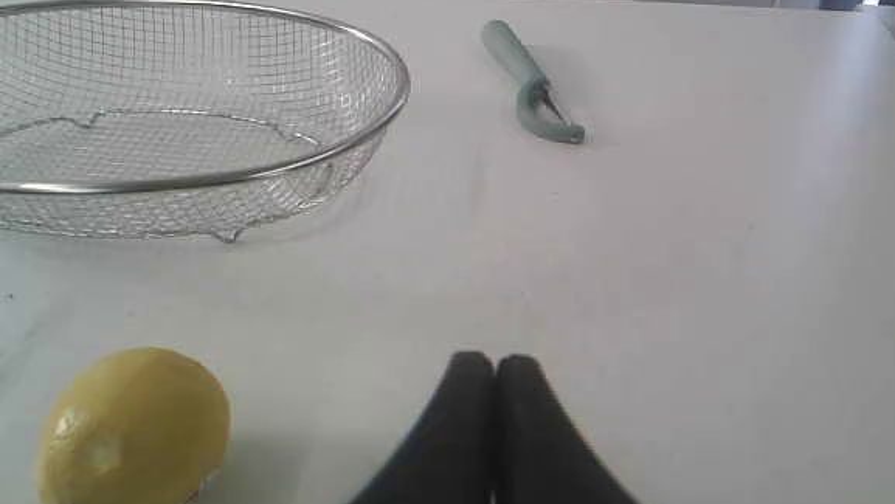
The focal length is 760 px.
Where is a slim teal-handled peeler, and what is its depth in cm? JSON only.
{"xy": [504, 47], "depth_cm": 60.3}
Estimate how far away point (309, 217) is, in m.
0.43
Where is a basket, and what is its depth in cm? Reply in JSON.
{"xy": [160, 117], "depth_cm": 50.4}
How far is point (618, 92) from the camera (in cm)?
55.3
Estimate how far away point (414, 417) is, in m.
0.31
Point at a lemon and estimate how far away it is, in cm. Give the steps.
Position in the image: (135, 431)
Edges: (69, 388), (189, 497)
Span in the image = √((189 − 69)² + (497 − 388)²) = 162 px
Physical span ≈ 5.3 cm
Distance from the camera = focal length × physical span ÷ span in the image = 760 × 5.3 ÷ 162 = 24.9 cm
